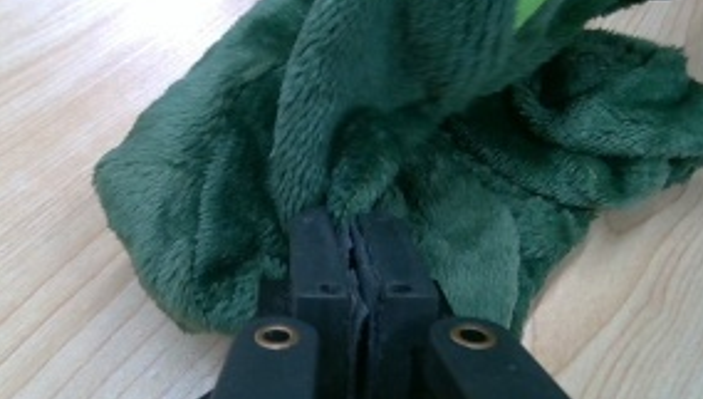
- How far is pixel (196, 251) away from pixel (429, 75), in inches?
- 2.3 in
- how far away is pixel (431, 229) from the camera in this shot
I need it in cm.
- 13.0 cm
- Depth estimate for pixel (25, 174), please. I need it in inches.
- 7.0 in
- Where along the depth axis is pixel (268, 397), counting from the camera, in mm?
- 59 mm
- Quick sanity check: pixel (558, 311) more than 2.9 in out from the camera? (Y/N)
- Y
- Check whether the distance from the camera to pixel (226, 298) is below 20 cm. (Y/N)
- Y
